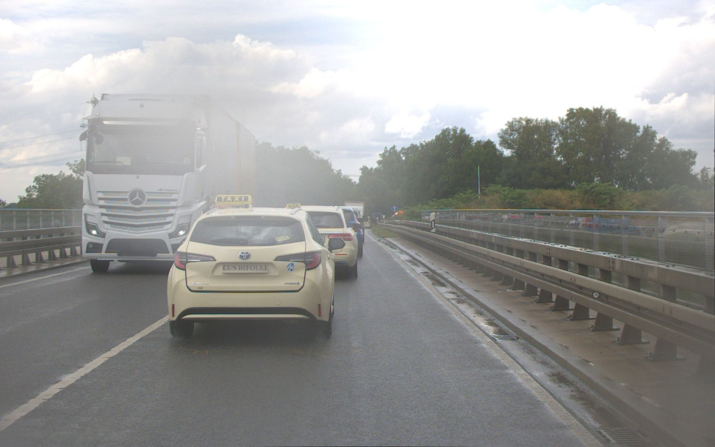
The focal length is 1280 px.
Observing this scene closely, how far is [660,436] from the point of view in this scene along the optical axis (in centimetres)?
815

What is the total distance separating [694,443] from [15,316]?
11049mm

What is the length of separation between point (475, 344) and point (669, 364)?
2.96 meters

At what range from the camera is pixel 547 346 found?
1292cm

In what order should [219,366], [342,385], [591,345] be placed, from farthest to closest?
[591,345], [219,366], [342,385]

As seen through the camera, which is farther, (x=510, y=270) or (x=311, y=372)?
(x=510, y=270)

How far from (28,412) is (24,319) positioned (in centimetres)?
729

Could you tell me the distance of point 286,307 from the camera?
12.8m

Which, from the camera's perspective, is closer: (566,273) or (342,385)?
(342,385)

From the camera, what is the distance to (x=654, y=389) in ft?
31.9

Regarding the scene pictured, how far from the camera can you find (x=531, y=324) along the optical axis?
14.9 m

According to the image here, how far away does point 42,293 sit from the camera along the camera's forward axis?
20481 mm

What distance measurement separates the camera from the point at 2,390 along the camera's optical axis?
10.2 metres

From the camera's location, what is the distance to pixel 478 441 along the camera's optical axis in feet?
26.3

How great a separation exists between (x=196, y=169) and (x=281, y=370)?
17.3 meters

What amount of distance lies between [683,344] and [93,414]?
14.3 feet

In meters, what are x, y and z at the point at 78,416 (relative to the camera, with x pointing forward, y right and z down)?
(8.91, -1.93, 1.37)

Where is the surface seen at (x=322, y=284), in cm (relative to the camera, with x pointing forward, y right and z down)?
(1291, -33, 65)

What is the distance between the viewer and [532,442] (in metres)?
8.08

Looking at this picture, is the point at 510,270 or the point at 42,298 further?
the point at 510,270

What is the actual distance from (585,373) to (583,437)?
298cm

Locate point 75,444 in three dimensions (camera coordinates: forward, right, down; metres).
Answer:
(7.86, -1.72, 1.38)

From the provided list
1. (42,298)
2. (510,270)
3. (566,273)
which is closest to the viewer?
(566,273)
